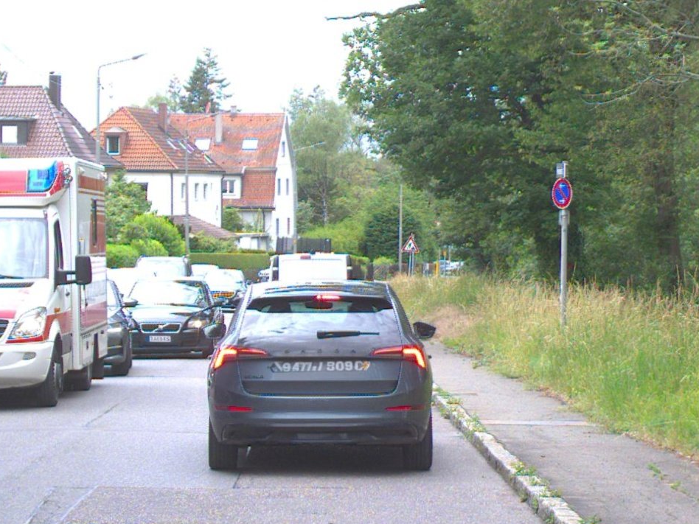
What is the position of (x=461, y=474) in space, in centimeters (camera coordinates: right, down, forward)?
(85, 162, 1931)

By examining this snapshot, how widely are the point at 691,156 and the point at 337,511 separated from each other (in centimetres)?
3196

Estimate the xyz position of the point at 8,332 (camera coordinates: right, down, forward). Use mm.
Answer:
(-3655, 742, 27032)

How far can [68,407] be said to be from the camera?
27.7 m

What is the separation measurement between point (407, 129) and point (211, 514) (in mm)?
42701

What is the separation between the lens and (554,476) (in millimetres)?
17629

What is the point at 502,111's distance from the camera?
55965mm

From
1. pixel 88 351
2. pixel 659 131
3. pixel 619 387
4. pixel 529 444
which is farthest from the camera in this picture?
pixel 659 131

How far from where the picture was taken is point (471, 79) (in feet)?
185

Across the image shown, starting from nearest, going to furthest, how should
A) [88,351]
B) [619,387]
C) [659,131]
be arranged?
[619,387], [88,351], [659,131]

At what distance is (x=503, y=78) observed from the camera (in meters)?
55.1

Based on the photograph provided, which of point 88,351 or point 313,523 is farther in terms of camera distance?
point 88,351

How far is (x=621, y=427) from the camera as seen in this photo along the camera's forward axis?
22.6m

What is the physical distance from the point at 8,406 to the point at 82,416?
177 cm

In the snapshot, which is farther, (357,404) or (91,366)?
(91,366)

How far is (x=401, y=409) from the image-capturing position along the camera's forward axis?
18.2 m

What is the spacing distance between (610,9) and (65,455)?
2362 cm

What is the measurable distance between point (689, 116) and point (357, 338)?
2977 centimetres

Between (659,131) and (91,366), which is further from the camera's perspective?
(659,131)

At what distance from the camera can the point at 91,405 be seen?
27704mm

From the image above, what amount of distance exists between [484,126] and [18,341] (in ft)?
95.9

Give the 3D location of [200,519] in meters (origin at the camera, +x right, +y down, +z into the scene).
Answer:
(-0.91, 1.58, 15.55)

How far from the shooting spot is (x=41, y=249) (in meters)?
28.9
